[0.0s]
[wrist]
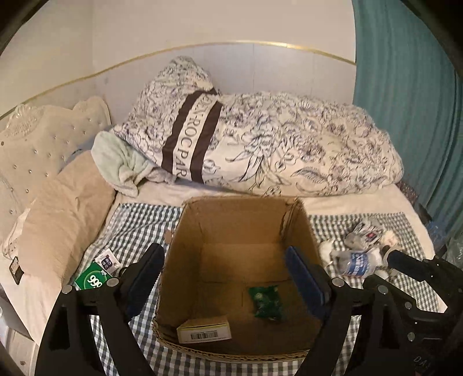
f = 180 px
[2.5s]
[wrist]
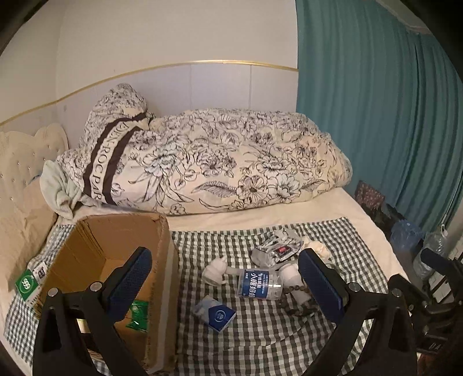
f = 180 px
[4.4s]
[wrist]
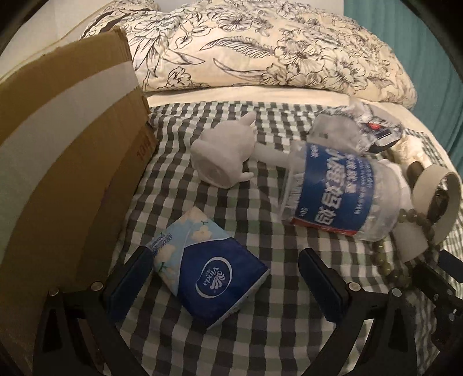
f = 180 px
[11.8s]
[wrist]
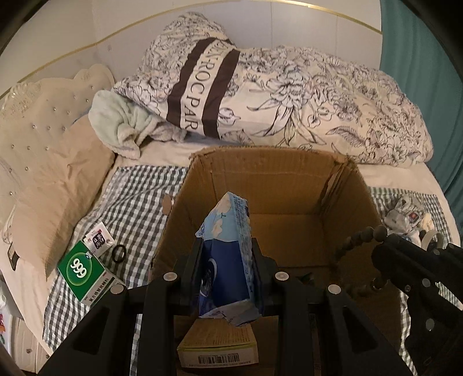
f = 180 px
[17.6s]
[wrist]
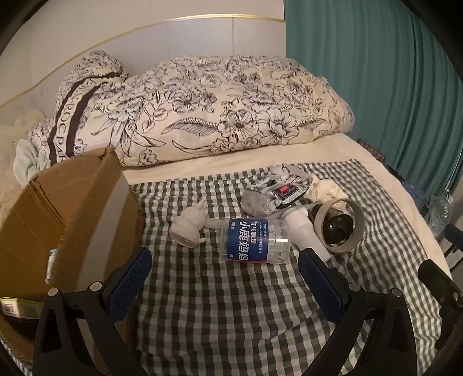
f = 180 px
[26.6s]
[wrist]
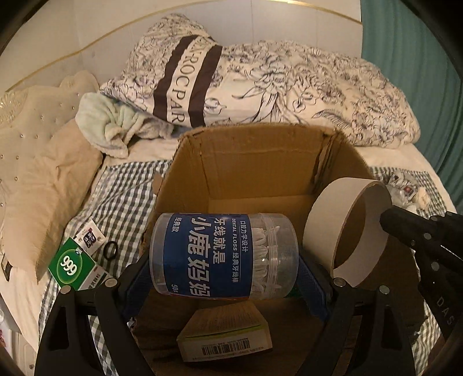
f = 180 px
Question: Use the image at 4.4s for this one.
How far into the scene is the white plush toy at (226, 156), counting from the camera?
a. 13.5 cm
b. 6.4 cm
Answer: a. 13.5 cm

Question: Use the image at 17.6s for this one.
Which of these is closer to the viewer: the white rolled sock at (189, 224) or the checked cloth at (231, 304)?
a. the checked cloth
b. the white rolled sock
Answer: a. the checked cloth

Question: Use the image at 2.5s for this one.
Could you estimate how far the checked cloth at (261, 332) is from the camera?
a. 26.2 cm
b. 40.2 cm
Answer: a. 26.2 cm

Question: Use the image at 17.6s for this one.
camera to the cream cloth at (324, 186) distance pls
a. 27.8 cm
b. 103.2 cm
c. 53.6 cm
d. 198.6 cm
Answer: a. 27.8 cm

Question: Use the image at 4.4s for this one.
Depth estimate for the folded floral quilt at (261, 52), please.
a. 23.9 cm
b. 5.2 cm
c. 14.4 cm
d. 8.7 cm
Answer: a. 23.9 cm

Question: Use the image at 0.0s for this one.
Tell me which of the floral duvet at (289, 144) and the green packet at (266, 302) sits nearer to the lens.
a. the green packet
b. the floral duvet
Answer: a. the green packet

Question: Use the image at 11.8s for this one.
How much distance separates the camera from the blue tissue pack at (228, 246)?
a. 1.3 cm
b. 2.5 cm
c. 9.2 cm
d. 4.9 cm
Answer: c. 9.2 cm

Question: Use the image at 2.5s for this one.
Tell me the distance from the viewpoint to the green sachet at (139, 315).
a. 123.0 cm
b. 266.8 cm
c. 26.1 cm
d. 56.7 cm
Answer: c. 26.1 cm

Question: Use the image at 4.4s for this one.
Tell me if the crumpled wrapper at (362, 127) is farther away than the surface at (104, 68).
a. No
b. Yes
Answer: b. Yes

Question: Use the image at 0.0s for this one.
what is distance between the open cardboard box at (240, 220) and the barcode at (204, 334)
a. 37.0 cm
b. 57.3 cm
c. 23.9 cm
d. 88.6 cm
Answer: c. 23.9 cm

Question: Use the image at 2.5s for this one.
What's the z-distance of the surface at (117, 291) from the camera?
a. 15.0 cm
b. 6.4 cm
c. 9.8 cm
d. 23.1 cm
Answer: b. 6.4 cm

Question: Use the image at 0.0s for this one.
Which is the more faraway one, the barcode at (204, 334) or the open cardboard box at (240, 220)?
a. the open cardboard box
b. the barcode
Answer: a. the open cardboard box

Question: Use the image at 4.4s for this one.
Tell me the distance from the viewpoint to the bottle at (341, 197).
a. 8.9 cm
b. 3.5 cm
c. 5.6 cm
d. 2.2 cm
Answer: a. 8.9 cm

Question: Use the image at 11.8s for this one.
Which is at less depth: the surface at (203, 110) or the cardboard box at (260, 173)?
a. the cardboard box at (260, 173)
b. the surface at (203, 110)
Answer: a. the cardboard box at (260, 173)

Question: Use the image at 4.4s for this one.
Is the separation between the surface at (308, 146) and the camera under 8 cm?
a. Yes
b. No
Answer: b. No

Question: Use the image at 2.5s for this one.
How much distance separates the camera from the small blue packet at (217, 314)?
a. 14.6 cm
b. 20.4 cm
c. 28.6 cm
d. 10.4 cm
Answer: c. 28.6 cm

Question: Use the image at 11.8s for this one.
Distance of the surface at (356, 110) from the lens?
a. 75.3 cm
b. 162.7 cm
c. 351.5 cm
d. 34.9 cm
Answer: d. 34.9 cm

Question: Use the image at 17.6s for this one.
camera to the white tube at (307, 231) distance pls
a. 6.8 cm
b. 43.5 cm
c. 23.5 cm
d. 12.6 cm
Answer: c. 23.5 cm

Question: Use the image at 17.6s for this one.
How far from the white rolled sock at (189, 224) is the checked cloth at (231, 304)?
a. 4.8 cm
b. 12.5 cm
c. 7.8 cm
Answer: b. 12.5 cm

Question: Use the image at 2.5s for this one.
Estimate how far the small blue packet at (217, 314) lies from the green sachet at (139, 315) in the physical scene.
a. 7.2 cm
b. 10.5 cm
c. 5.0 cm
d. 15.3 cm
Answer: d. 15.3 cm

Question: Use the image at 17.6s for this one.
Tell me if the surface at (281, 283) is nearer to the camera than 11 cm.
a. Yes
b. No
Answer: b. No

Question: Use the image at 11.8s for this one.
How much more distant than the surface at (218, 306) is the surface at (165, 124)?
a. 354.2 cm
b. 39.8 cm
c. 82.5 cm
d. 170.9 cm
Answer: b. 39.8 cm

